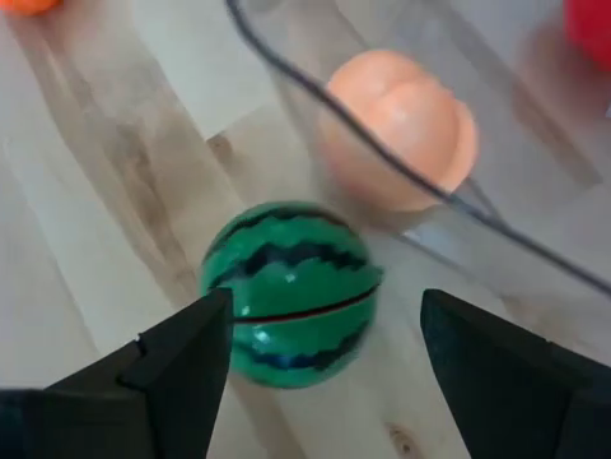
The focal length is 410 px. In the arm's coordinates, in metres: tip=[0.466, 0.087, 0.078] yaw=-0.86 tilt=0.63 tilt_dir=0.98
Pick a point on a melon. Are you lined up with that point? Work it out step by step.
Melon: pixel (290, 292)
Where the gripper would land if lowered vertically: (333, 308)
Gap right in the image ≈ -0.012 m
Gap up in the image ≈ 0.005 m
Image right, in the arm's axes = (cos(yaw), sin(yaw)) = (cos(-0.86), sin(-0.86)) = (0.652, -0.758)
Image up, in the arm's axes = (-sin(yaw), cos(yaw)) = (0.758, 0.652)
Move = gap right × image right + gap up × image up = -0.012 × (0.652, -0.758) + 0.005 × (0.758, 0.652) = (-0.004, 0.012) m
New position = tip + move = (0.466, 0.087) + (-0.004, 0.012) = (0.462, 0.099) m
Length of the move = √((-0.004)² + 0.012²) = 0.013 m
Lined up (within 0.02 m)? 0.013 < 0.02, so yes
